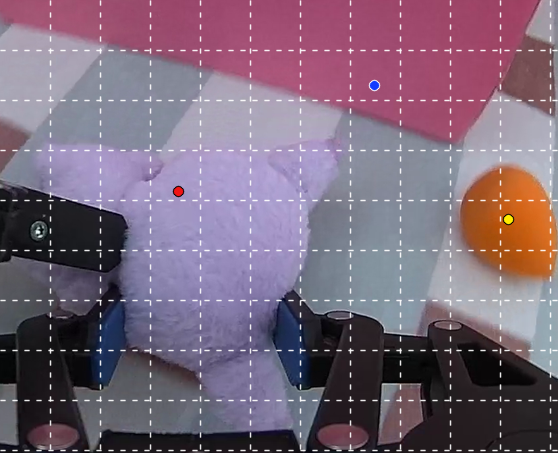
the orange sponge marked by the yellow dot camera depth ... 0.181 m.
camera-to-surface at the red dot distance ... 0.131 m.
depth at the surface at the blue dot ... 0.212 m.
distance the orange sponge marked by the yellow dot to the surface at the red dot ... 0.129 m.
